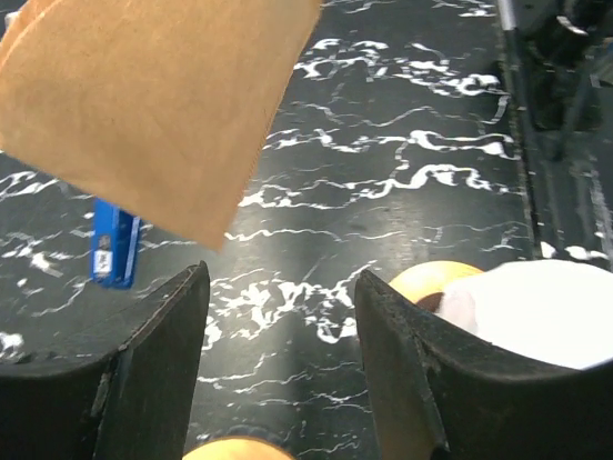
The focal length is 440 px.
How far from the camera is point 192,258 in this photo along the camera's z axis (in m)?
0.426

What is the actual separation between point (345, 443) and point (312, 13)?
1.169ft

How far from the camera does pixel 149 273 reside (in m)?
0.420

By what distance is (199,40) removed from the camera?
116 mm

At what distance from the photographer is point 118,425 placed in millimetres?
70

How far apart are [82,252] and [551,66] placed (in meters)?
0.525

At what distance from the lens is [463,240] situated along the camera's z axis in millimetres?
437

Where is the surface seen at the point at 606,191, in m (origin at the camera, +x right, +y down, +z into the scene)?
(0.305, -0.039, 0.453)

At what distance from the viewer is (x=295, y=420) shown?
1.291ft

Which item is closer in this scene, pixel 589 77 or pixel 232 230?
pixel 232 230

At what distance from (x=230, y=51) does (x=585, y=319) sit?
17.3cm

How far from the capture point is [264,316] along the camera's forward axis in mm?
414

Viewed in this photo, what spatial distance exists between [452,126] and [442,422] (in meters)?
0.443

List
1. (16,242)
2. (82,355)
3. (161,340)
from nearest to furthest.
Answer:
(82,355)
(161,340)
(16,242)

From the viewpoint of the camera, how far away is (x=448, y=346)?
0.082 metres

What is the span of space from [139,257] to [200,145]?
322mm

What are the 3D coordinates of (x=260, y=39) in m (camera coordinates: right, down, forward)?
(-0.015, -0.061, 0.138)

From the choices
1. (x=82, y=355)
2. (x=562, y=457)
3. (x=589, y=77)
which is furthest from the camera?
(x=589, y=77)

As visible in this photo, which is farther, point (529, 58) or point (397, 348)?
point (529, 58)

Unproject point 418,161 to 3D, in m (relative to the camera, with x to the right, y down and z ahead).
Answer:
(0.115, -0.071, 0.455)

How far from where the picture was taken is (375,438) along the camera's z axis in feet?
1.288

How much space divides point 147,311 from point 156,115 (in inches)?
2.05

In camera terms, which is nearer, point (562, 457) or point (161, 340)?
point (562, 457)
